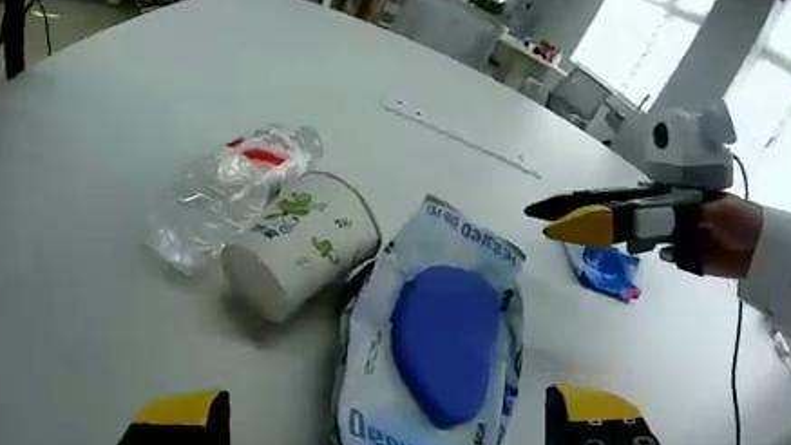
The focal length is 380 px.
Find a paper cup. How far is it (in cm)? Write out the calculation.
Location: (317, 230)
Endpoints: (236, 292), (361, 196)
Apparent span = √((361 − 236)² + (292 − 196)²) = 158 px
True span ≈ 9.6 cm
Distance = focal length × true span ÷ apparent span = 380 × 9.6 ÷ 158 = 23.1 cm
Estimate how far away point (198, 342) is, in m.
0.187
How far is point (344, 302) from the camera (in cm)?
25.3
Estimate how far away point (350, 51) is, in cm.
69.2
